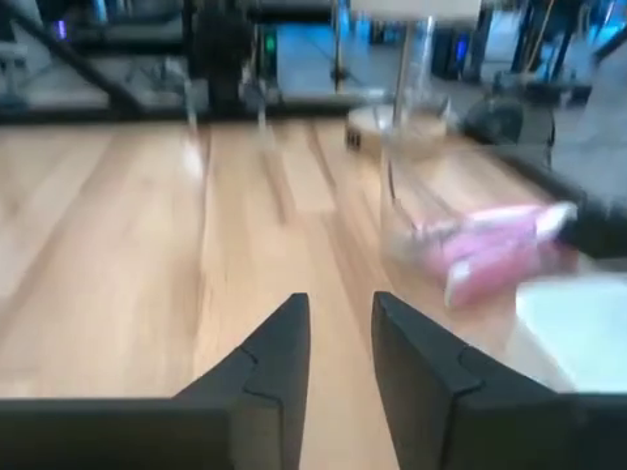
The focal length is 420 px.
the spot at 178,217 depth (mm): 416
farther from lens, the spot at 242,85 or the spot at 410,21: spot at 242,85
camera-to-spot at 540,80 distance (mm): 4109
